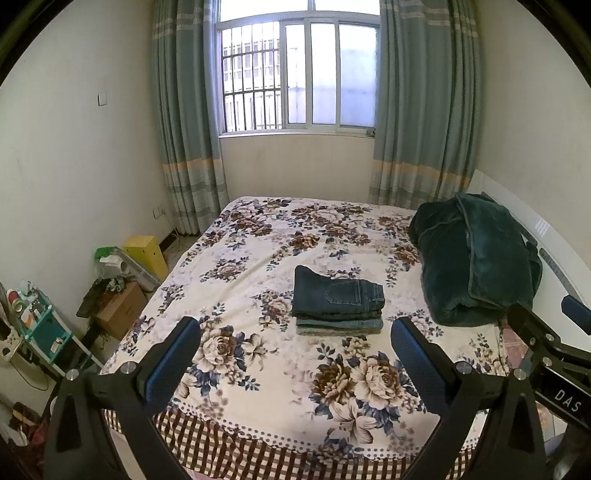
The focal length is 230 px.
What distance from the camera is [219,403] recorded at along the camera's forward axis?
0.53m

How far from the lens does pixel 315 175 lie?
1795mm

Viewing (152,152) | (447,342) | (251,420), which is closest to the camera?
(251,420)

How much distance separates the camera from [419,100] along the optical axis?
1.25 metres

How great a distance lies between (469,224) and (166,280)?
1.47 metres

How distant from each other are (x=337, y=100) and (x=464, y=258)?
146.0cm

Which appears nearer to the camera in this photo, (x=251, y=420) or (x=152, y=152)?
(x=251, y=420)

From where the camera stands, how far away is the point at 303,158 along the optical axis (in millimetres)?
1733

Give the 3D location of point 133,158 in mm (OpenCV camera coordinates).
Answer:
(-1321, -688, 1457)

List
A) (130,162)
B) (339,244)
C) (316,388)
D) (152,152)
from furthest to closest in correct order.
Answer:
(152,152)
(130,162)
(339,244)
(316,388)

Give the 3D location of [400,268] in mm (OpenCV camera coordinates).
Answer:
(515, 136, 1036)

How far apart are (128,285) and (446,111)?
8.427 ft

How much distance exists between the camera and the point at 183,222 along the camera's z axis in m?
2.09

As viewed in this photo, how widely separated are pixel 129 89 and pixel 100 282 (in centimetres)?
148.7

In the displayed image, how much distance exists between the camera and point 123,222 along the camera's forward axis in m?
1.46

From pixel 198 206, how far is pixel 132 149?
0.82 metres

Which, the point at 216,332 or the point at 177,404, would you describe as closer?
the point at 177,404

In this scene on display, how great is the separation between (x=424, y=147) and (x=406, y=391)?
1605 millimetres

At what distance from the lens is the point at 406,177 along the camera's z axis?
5.255 feet

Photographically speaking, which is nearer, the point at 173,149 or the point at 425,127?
the point at 425,127

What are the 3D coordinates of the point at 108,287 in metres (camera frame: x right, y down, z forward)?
(-1.239, 0.303, 1.127)

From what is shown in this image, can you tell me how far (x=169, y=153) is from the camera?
170.3 cm

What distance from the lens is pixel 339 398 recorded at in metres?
0.56
